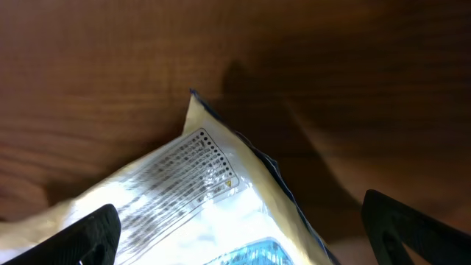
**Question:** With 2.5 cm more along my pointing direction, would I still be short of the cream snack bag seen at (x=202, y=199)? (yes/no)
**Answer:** Yes.

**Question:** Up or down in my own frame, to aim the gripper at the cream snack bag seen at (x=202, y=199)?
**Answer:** Down.

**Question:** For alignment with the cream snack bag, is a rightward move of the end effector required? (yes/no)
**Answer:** No.

